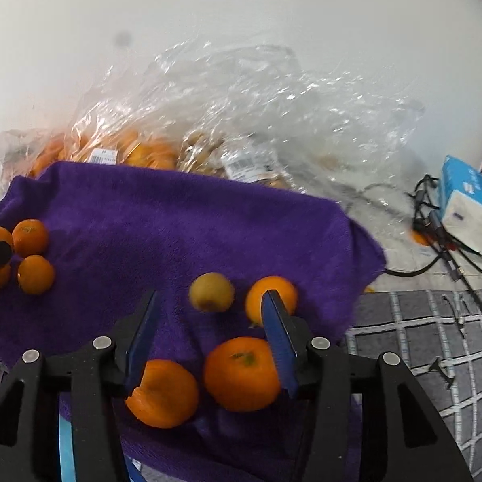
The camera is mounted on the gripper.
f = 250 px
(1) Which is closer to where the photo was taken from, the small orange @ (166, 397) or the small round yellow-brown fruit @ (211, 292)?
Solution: small orange
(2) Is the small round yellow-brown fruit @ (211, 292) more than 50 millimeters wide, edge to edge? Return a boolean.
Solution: false
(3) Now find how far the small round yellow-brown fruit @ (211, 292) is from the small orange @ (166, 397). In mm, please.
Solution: 72
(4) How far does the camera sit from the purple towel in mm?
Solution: 224
